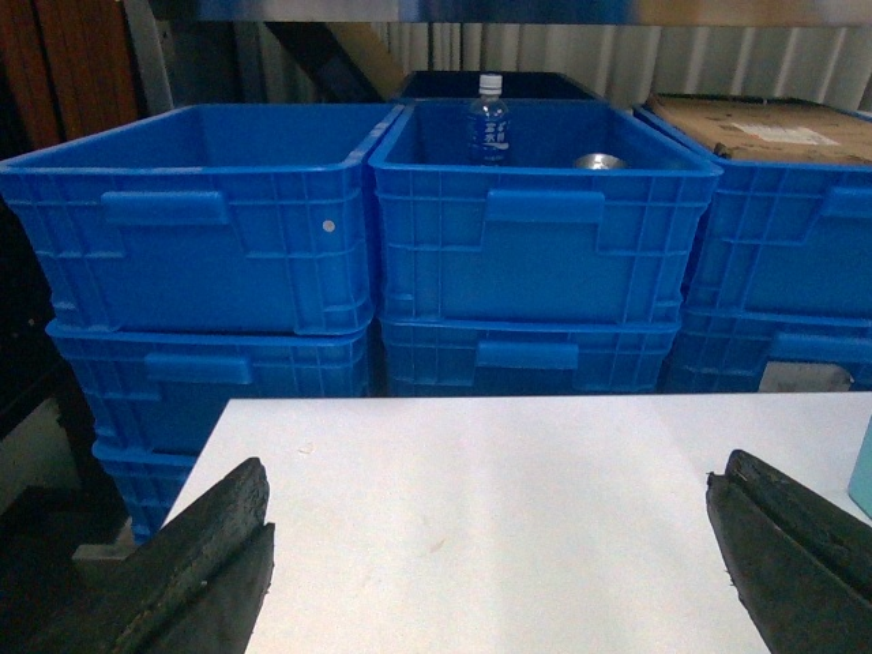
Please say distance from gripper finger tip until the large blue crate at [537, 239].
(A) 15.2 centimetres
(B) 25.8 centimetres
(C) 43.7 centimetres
C
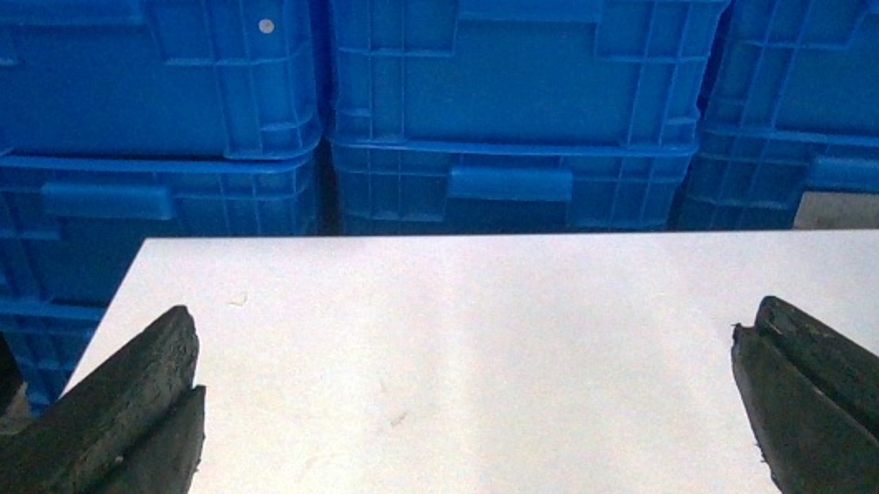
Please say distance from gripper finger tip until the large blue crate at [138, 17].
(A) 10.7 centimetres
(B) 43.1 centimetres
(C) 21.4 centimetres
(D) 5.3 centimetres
B
